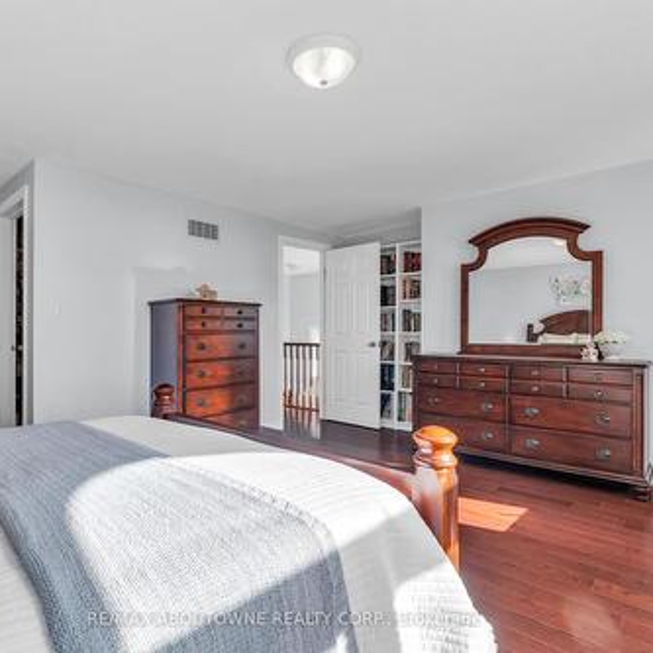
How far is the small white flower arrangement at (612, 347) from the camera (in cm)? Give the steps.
Opposite edges: (594, 340), (627, 340)
Physical span ≈ 24.2 cm
Span in pixels = 627 - 594 = 33 px
Focal length ≈ 450 px
Distance = focal length · physical span / span in pixels = 450 · 24.2 / 33 = 330.0 cm
